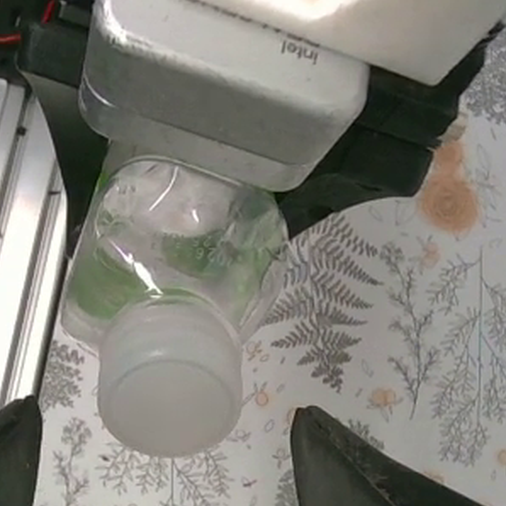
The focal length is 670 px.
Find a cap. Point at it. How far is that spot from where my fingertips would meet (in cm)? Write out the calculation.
Where the fingertips would meet: at (165, 419), depth ≈ 14.9 cm
Cap: at (167, 354), depth ≈ 13.9 cm
Forward = object depth - fingertip depth = 13.9 - 14.9 = -1.0 cm
Right of the fingertips ≈ 0.1 cm
Down from the fingertips ≈ -1.5 cm
Straight-line distance = √(forward² + right² + down²) = √((-1.0)² + 0.1² + (-1.5)²) = 1.8 cm
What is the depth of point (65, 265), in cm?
43.5
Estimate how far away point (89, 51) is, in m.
0.10
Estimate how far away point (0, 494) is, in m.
0.12
